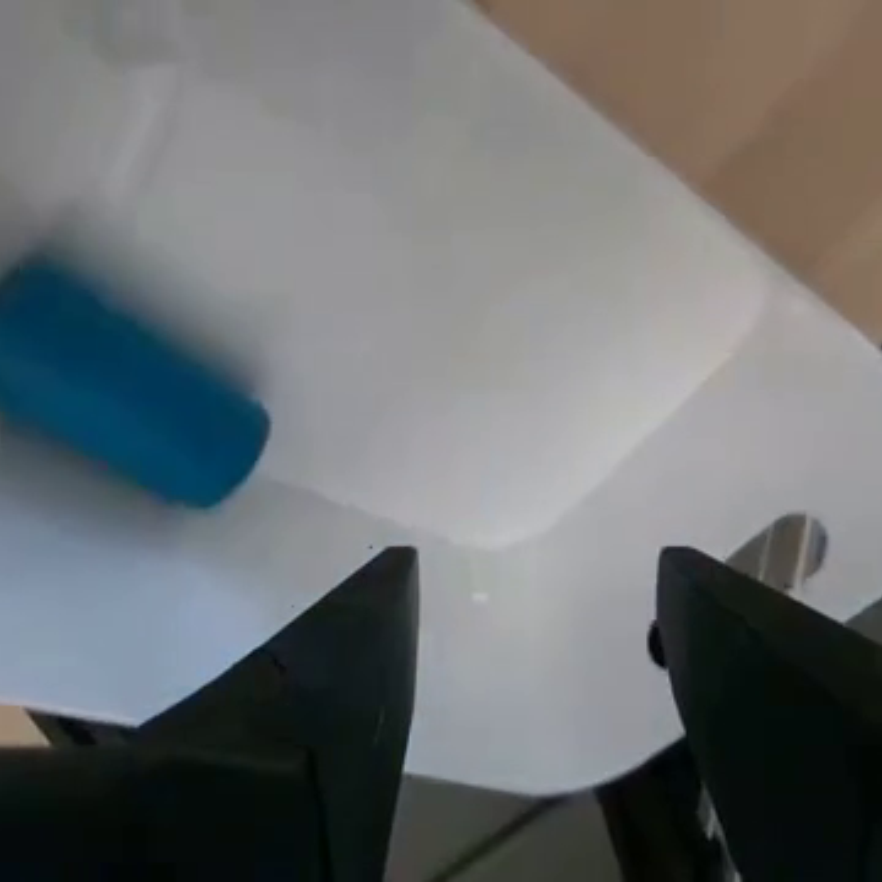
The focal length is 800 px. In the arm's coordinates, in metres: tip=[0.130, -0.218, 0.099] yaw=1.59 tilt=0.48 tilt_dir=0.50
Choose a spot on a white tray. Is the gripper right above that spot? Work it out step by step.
White tray: at (648, 366)
Where the gripper would land: (396, 226)
Error right in the image ≈ 0.068 m
Error up in the image ≈ -0.048 m
Image right, in the arm's axes = (cos(yaw), sin(yaw)) = (cos(1.59), sin(1.59)) = (-0.019, 1.000)
Image up, in the arm's axes = (-sin(yaw), cos(yaw)) = (-1.000, -0.019)
Move = error right × image right + error up × image up = 0.068 × (-0.019, 1.000) + (-0.048) × (-1.000, -0.019) = (0.047, 0.069) m
Goal = tip + move = (0.130, -0.218) + (0.047, 0.069) = (0.177, -0.149) m
Distance to move = √(0.047² + 0.069²) = 0.083 m
Lined up (within 0.02 m)? 0.083 ≥ 0.02, so no
